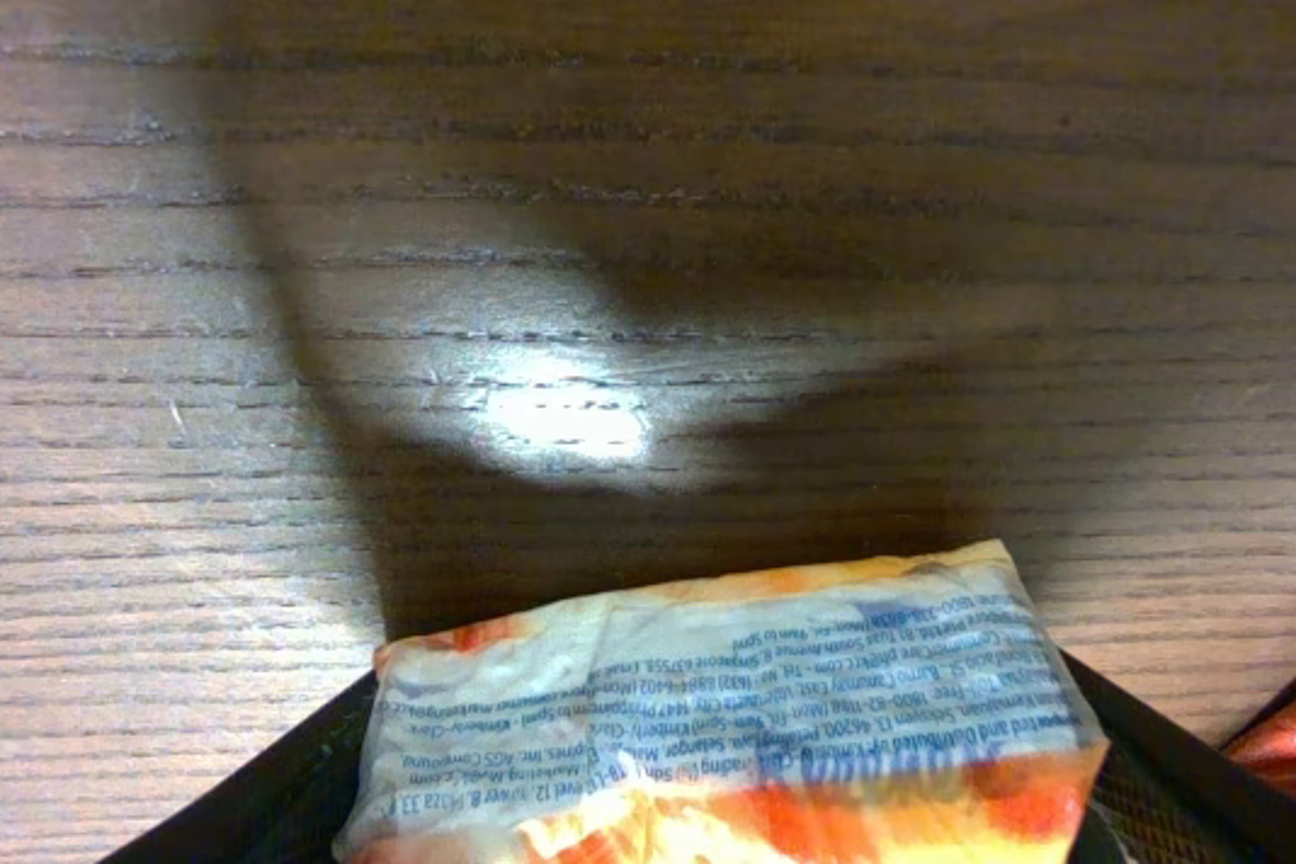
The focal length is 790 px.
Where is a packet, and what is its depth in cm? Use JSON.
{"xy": [726, 705], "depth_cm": 7.4}
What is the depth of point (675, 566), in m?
0.091
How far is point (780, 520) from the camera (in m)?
0.088
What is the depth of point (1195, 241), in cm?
7.3
